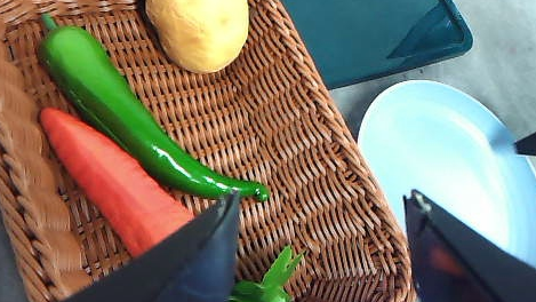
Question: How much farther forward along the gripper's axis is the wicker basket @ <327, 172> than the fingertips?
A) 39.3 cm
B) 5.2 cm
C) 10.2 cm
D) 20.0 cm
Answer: D) 20.0 cm

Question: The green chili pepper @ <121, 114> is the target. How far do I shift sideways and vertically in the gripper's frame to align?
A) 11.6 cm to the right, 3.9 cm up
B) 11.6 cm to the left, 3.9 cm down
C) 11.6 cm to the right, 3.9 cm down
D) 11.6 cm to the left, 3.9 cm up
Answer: B) 11.6 cm to the left, 3.9 cm down

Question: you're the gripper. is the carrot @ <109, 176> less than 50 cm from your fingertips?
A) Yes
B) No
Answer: A) Yes

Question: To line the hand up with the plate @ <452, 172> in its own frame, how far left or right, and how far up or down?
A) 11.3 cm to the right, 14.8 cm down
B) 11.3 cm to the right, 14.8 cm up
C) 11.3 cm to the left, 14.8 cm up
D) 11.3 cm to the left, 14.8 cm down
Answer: A) 11.3 cm to the right, 14.8 cm down

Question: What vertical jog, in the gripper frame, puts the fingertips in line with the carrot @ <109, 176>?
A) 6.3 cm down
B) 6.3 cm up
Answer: A) 6.3 cm down

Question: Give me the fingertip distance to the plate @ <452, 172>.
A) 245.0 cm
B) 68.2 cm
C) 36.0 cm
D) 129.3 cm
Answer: C) 36.0 cm

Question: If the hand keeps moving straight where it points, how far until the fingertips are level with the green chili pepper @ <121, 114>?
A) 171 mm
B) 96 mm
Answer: A) 171 mm

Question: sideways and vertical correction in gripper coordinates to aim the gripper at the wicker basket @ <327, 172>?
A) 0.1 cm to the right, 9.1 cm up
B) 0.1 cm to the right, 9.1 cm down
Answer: B) 0.1 cm to the right, 9.1 cm down

